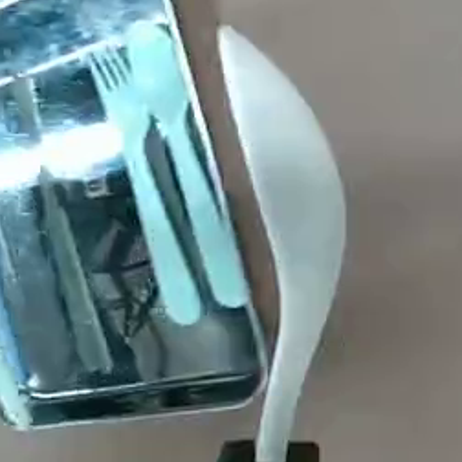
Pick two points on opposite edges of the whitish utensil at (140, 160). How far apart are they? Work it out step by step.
True size ≈ 15.9 cm
Edge pixels: (106, 48), (191, 323)
Size in pixels = √((191 - 106)² + (323 - 48)²) = 288 px
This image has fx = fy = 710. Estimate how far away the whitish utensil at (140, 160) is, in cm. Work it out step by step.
Distance from the camera = focal length × true size / size in pixels = 710 × 15.9 / 288 = 39.2 cm
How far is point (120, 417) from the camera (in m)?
0.426
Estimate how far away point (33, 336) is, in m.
0.443
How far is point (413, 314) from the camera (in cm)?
36.3
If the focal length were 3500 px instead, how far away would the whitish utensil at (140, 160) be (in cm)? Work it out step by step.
Distance from the camera = focal length × true size / size in pixels = 3500 × 15.9 / 288 = 193.2 cm
